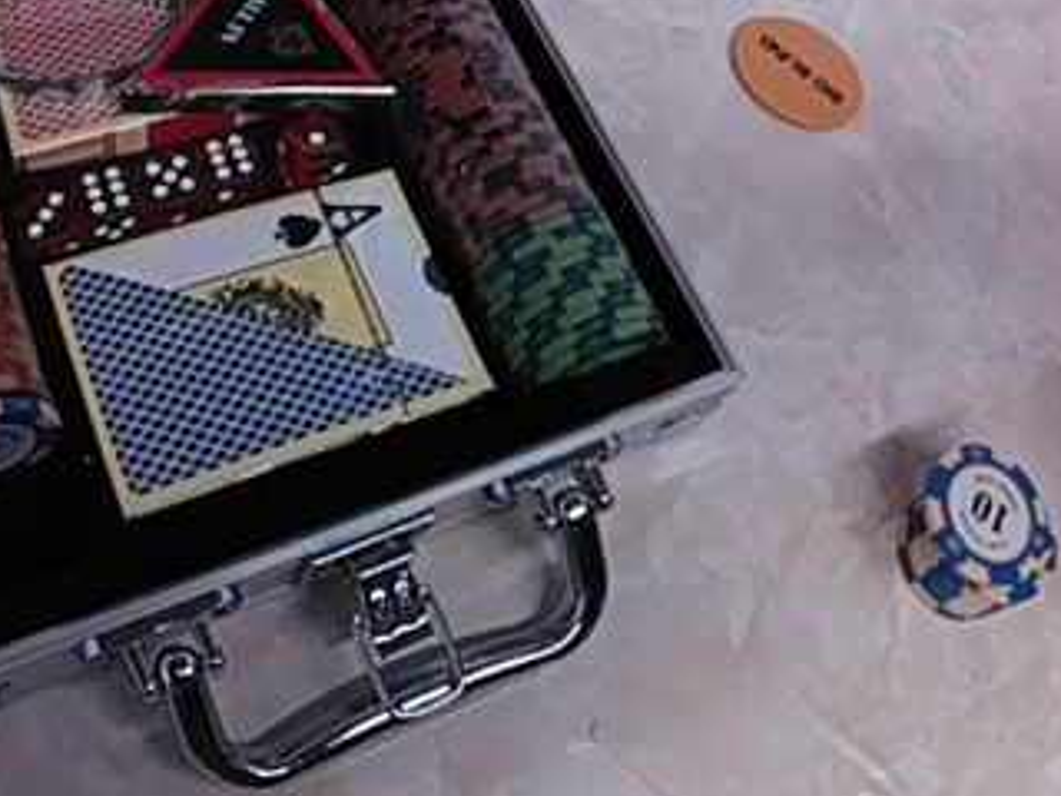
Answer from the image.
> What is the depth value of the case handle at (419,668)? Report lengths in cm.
24.6 cm, roughly.
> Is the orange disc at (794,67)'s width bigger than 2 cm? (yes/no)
Yes.
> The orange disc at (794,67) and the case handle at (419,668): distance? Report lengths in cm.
It comes to 24.4 cm.
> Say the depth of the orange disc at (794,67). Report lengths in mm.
It's about 385 mm away.
